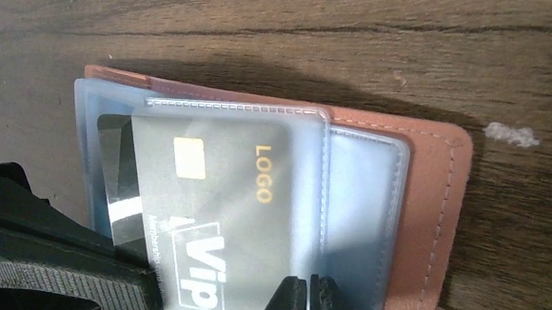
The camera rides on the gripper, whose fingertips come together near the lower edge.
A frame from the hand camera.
Q: What's the forward offset of the grey VIP credit card seen at <212, 177> from the fingertips along the tool axis? Spell it out.
A: Fourteen millimetres
Q: Looking through the wrist camera, do I go up or down to face the grey VIP credit card seen at <212, 177> head-on?
A: Up
Q: Test item: indicate whether the grey VIP credit card seen at <212, 177> is located left or right of the gripper.
A: Left
